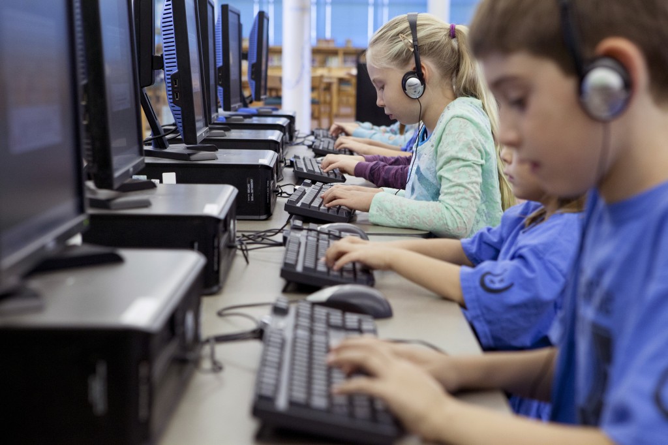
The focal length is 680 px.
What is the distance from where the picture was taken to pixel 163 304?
66cm

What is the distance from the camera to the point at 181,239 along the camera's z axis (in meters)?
1.09

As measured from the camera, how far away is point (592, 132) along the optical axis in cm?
64

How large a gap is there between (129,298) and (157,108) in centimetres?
704

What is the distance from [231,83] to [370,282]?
2.17 meters

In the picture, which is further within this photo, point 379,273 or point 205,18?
point 205,18

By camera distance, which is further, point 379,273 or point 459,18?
point 459,18

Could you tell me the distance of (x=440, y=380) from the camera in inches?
30.5

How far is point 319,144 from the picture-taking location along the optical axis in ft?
10.1

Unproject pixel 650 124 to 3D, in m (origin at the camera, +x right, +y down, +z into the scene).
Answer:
(0.30, -0.09, 0.65)

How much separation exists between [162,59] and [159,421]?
4.88ft

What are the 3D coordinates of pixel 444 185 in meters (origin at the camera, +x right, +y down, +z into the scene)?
(0.26, -0.09, 1.59)

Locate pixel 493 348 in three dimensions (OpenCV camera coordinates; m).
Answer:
(0.25, 0.20, 1.08)

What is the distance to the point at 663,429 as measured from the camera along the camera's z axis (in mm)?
527

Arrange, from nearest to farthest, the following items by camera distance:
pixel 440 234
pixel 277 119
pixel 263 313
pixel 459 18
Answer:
pixel 263 313 → pixel 440 234 → pixel 277 119 → pixel 459 18

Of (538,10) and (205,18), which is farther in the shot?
(205,18)

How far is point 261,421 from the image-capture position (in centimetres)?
65

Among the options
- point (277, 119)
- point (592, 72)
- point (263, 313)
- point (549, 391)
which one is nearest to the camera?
point (592, 72)

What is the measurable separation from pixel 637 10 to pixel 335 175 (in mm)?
1624

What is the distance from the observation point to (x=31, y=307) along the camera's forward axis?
624mm

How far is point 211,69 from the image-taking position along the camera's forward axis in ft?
7.86

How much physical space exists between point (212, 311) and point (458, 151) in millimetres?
788

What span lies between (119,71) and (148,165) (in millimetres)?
416
